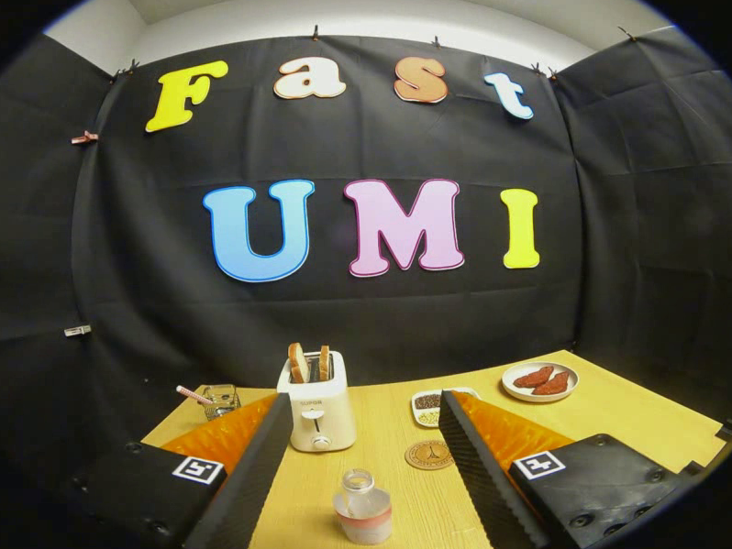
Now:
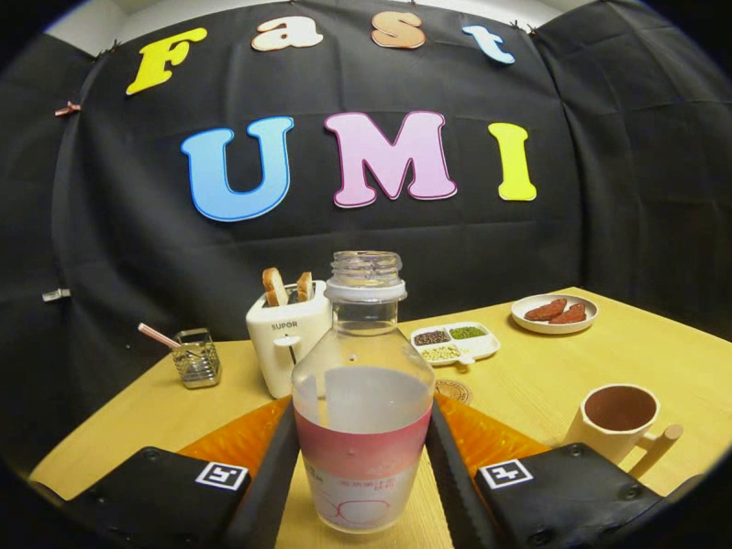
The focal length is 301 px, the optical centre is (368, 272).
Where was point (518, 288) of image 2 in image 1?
[512, 353]
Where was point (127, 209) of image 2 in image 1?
[149, 257]
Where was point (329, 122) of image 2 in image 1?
[349, 189]
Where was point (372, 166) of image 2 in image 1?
[387, 237]
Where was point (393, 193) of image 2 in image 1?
[405, 264]
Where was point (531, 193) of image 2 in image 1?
[534, 261]
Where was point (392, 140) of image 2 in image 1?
[407, 211]
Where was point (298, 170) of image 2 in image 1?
[317, 237]
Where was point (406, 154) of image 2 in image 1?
[420, 225]
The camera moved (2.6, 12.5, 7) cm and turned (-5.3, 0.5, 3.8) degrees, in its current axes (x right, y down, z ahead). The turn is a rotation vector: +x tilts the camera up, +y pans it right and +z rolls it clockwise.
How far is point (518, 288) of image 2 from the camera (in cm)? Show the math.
Match in image 1: (512, 353)
Lens distortion: too large to triangulate
Estimated depth ≈ 91.7 cm
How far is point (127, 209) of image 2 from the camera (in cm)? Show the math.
Match in image 1: (149, 257)
Lens distortion: too large to triangulate
Estimated depth ≈ 59.7 cm
